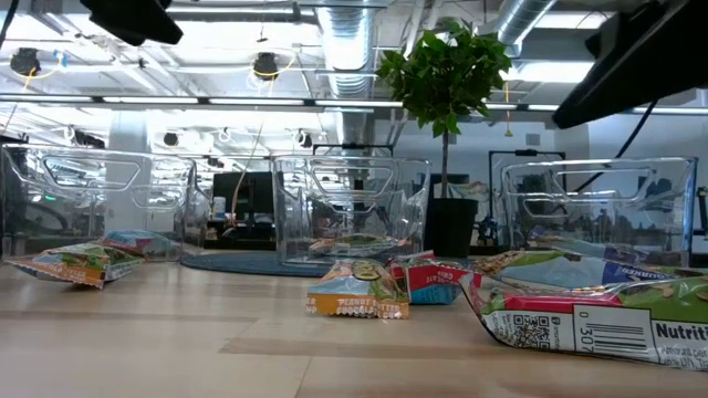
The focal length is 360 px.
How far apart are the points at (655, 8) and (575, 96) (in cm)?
6.9
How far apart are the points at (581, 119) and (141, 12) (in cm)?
30.6
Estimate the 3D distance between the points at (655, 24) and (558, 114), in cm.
7.7
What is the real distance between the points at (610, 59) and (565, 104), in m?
0.036
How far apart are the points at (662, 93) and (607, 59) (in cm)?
5.6
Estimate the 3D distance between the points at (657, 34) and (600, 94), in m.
0.032
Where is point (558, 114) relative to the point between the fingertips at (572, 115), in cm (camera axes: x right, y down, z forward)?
0.1, -0.4, 1.6
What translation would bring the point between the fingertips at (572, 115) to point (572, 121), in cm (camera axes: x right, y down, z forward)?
0.9, 0.0, 1.5
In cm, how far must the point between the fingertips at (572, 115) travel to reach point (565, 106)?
1.8
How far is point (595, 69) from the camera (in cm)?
22.0
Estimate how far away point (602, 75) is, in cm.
21.5
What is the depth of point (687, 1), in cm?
15.9
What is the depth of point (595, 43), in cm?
27.3
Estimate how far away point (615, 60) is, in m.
0.214
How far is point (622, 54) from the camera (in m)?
0.214
